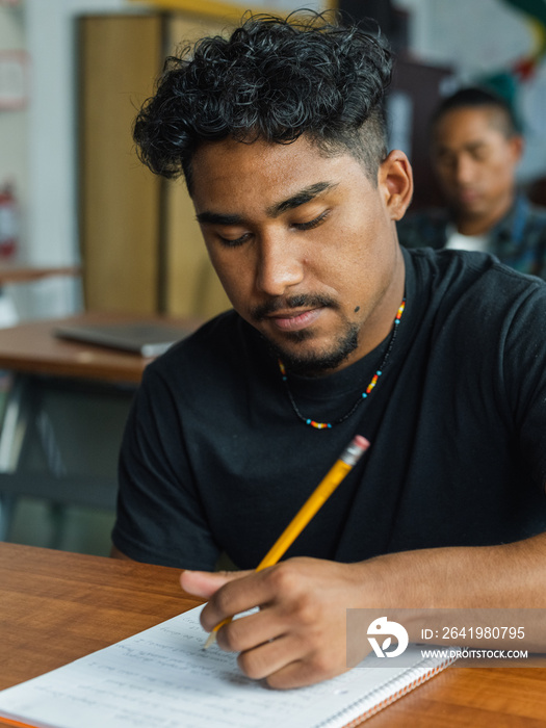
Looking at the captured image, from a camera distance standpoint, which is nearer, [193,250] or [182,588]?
[182,588]

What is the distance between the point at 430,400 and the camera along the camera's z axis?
3.41 ft

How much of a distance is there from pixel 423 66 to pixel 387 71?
487 cm

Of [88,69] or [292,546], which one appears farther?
[88,69]

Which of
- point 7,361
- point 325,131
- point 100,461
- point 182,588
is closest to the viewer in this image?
point 182,588

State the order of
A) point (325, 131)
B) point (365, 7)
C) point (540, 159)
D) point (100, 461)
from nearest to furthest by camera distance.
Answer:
point (325, 131), point (100, 461), point (365, 7), point (540, 159)

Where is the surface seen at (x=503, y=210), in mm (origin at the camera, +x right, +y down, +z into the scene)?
(756, -502, 3072)

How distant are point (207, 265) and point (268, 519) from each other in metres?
2.86

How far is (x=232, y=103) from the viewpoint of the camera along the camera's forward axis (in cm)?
95

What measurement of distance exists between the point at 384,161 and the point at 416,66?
4.83 m

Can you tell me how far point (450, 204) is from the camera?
314 cm

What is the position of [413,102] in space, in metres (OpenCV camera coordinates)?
(0.84, -1.57, 5.63)

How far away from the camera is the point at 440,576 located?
2.42 feet

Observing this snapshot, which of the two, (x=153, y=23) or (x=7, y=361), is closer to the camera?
(x=7, y=361)

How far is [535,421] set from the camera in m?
0.92

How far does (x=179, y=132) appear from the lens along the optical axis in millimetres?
1010

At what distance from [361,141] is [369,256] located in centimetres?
13

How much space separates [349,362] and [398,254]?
0.14 meters

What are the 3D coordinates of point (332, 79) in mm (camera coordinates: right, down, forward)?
(63, -301, 995)

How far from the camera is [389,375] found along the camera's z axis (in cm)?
109

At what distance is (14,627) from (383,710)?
33 cm

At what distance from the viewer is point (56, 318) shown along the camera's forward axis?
8.82ft

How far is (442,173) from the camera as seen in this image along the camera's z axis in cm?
319
